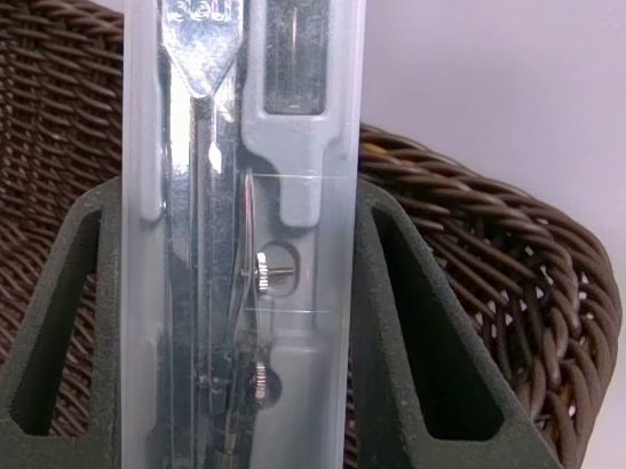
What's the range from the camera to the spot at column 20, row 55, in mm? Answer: Around 284 mm.
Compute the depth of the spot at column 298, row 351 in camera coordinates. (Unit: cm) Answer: Around 15.5 cm.
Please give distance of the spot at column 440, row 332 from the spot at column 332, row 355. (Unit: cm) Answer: Around 2.9 cm.
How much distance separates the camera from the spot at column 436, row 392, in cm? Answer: Around 13.4 cm.
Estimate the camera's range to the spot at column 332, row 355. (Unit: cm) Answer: Around 15.7 cm.
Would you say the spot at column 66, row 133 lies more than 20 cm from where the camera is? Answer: Yep.
